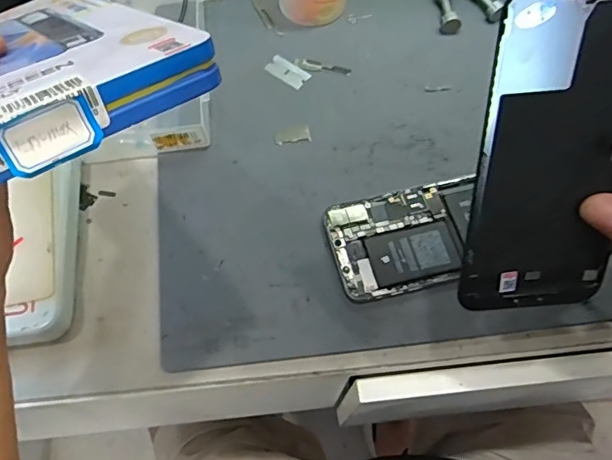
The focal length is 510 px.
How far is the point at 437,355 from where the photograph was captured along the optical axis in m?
0.348

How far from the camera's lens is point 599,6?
0.205 metres

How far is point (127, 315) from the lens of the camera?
0.349m

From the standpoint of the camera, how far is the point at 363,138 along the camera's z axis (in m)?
0.418

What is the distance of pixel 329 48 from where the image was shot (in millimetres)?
463

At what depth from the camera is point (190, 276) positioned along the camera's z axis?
359 millimetres

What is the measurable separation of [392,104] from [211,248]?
0.198 m

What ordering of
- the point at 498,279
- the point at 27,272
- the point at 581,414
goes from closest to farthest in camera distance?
the point at 498,279 < the point at 27,272 < the point at 581,414

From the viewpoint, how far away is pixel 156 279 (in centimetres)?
36.0

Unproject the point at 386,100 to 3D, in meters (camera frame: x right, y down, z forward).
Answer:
(0.067, -0.109, 0.438)

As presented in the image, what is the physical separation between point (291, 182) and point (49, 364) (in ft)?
0.711

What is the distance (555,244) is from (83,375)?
0.297 m

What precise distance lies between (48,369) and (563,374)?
1.162ft

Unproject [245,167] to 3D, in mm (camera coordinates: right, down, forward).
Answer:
(-49, -50, 402)

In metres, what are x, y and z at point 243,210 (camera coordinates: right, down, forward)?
(-0.048, -0.015, 0.383)

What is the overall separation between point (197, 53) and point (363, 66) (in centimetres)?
31.2

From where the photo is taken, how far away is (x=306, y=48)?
1.520 ft

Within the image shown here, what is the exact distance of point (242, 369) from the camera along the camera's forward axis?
0.336 metres

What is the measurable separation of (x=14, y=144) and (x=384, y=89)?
0.352 meters

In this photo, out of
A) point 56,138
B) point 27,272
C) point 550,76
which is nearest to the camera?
point 56,138

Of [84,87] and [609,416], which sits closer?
[84,87]

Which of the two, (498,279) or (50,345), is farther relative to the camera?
(50,345)
